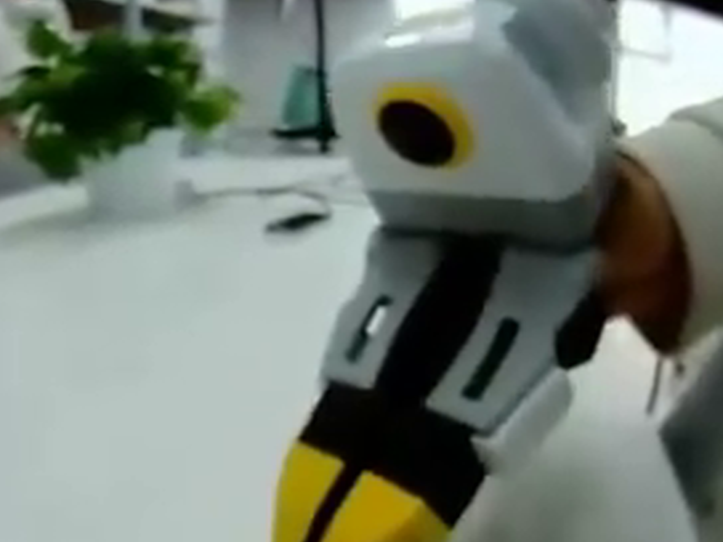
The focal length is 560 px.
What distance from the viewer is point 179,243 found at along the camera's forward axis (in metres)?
0.606

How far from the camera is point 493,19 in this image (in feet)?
0.431

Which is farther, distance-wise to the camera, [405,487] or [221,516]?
[221,516]

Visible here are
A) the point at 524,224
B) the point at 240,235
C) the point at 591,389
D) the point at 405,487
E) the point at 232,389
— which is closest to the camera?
the point at 405,487

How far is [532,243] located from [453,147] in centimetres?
4.0

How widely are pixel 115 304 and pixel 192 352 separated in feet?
0.399

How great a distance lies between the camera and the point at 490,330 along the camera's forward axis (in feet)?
0.505

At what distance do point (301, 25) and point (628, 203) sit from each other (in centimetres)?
519.2

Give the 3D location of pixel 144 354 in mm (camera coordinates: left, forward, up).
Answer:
(128, 316, -48)

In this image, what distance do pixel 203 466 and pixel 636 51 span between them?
559.5 cm

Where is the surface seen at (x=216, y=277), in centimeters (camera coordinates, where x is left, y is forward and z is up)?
(12.2, 47.3, -0.4)

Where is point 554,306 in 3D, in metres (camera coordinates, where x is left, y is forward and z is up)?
(-0.053, 0.149, -0.007)

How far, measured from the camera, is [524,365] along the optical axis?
0.142 metres

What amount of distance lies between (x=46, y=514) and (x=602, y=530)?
21.6 cm

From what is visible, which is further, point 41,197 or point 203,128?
point 41,197

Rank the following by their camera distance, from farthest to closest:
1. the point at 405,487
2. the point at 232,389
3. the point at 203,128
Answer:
the point at 203,128 → the point at 232,389 → the point at 405,487

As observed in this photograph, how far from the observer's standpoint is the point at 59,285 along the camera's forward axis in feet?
1.484

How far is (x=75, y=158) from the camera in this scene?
70.8 cm

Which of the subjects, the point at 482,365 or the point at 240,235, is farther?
the point at 240,235

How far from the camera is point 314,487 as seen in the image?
0.487ft

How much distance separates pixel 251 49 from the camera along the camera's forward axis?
16.260 ft

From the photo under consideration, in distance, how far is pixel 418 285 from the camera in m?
0.178

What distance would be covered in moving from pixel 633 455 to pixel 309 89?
2.009 m
